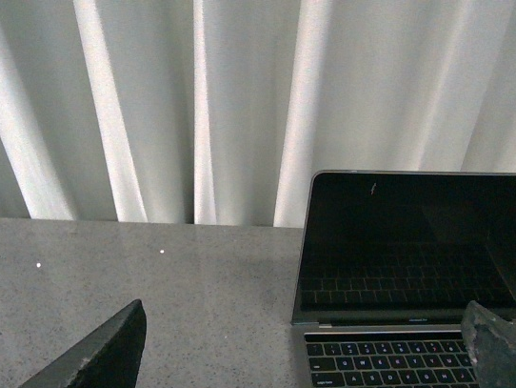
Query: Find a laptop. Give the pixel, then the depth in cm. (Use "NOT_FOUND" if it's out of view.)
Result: (408, 315), 43.3 cm
